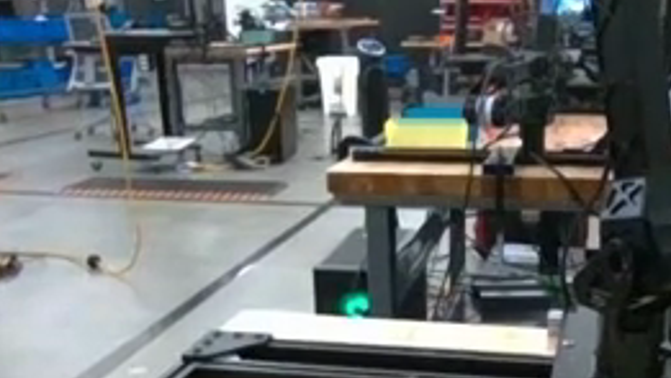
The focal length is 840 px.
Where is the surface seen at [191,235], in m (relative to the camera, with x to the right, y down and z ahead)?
(-0.718, 0.251, 4.493)

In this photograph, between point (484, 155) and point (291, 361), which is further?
point (484, 155)

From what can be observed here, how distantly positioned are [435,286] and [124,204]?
3026mm

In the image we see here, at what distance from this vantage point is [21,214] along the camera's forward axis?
5.04m

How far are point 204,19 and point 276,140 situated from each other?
871 millimetres

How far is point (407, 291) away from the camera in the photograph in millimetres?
2054

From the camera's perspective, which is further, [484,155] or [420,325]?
[484,155]

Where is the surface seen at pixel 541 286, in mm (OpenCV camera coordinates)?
(682, 320, 2688)

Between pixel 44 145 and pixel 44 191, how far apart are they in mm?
675

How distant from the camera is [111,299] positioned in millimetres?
3599

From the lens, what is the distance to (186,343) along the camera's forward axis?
3.07m

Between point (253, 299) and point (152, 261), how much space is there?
0.81 meters

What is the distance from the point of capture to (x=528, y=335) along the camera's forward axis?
767 millimetres

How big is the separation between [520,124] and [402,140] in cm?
30.4

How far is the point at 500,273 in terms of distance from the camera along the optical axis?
112.38 inches

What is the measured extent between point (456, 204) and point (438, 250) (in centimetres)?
119.4

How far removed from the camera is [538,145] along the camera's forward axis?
167.1 centimetres

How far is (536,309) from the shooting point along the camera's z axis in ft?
8.27

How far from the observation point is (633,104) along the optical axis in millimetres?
587

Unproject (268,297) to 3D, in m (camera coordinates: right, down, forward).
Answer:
(-0.262, 0.447, 3.486)
